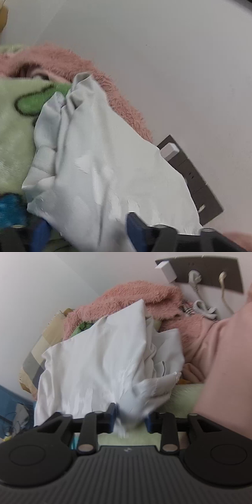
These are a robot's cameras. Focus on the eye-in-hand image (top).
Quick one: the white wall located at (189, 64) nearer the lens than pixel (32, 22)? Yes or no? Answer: yes
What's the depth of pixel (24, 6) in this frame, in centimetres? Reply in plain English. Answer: The distance between the lens and pixel (24, 6) is 97cm.
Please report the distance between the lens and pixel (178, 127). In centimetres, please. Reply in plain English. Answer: Measured from the camera, pixel (178, 127) is 64cm away.
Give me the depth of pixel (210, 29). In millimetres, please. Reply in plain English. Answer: The estimated depth of pixel (210, 29) from the camera is 626mm.
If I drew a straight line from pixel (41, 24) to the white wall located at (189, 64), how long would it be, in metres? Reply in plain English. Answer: The Euclidean distance from pixel (41, 24) to the white wall located at (189, 64) measures 0.92m.
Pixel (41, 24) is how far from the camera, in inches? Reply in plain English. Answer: The z-distance from the camera to pixel (41, 24) is 44in.
